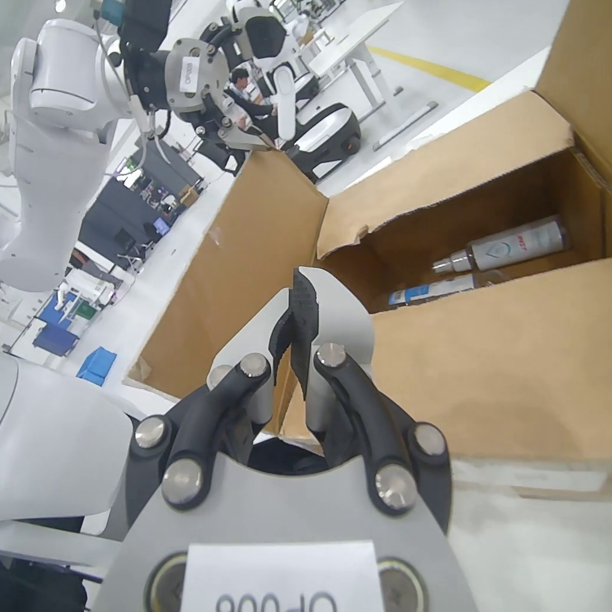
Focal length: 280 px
Q: Estimate the distance that separates the taped brown cardboard box located at [551, 379] and the bottle located at [543, 237]. [millimetres]
A: 220
Q: When you look at this photo, can you tell me which of the two, the bottle located at [543, 237] or the taped brown cardboard box located at [551, 379], is positioned farther away from the camera that took it?
A: bottle
Q: For my lab report, what is the width of the bottle located at [543, 237], in millimetres?
A: 36
